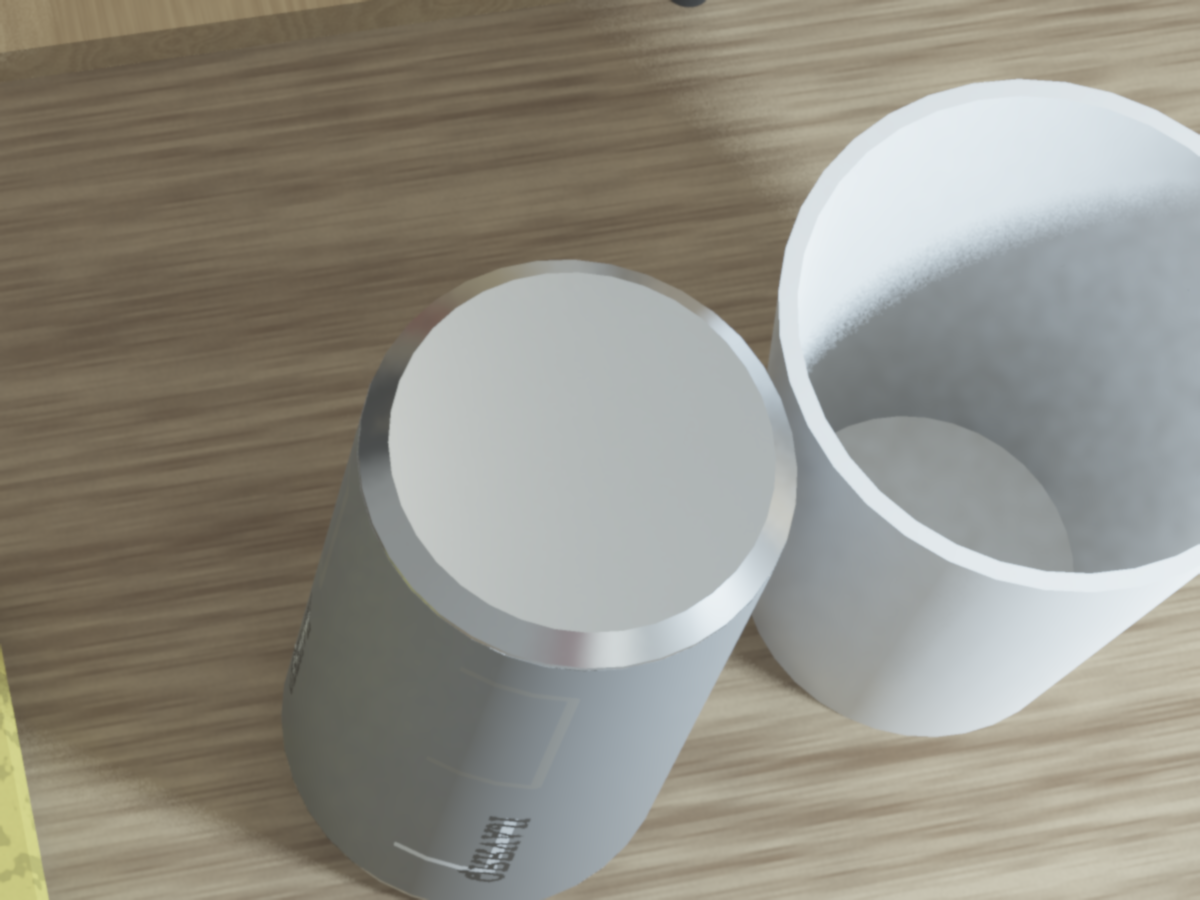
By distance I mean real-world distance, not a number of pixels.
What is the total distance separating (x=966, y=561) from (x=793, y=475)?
35mm

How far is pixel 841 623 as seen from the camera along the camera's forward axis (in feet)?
2.614

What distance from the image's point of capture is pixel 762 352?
0.864 metres

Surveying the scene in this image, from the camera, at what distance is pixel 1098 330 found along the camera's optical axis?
82.1 cm

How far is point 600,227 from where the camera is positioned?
869 mm

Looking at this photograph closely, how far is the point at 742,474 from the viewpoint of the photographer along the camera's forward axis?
718mm

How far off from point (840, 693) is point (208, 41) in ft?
0.537

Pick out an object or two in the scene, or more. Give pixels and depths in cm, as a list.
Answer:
- cup (986,401): 85.1 cm

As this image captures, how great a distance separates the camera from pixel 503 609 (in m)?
0.704

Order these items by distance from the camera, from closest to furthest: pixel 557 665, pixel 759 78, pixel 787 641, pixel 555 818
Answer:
pixel 557 665 → pixel 555 818 → pixel 787 641 → pixel 759 78

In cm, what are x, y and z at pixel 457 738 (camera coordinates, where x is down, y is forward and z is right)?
(4.4, 74.1, -2.2)

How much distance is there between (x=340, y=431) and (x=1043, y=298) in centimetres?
12.5

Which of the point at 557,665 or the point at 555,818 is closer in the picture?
the point at 557,665

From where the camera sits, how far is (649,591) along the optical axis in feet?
2.325

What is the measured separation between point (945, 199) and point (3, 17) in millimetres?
174

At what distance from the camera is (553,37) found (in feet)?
2.895

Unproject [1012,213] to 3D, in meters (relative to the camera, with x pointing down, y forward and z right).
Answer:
(-0.039, 0.804, 0.068)

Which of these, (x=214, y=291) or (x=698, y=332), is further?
(x=214, y=291)
